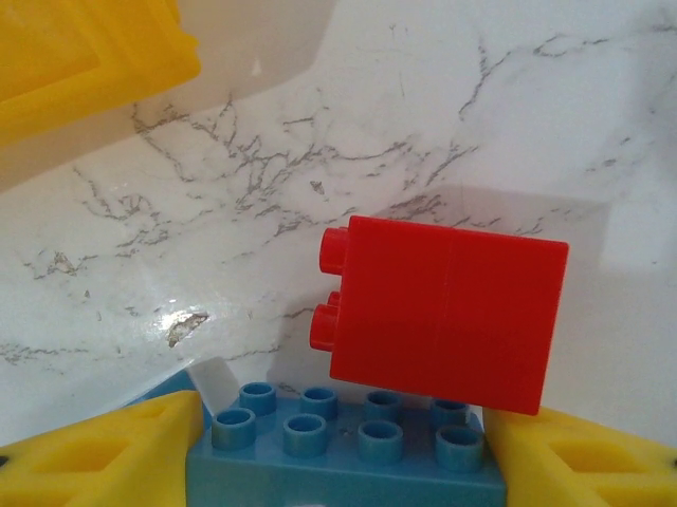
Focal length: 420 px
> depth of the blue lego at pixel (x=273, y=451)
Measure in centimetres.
9 centimetres
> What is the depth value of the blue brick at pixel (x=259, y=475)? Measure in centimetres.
8 centimetres
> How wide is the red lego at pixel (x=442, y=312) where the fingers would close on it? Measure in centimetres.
4 centimetres
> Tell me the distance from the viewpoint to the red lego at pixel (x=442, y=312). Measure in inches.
3 inches
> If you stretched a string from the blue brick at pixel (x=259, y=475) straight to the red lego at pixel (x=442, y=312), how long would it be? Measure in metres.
0.05 metres
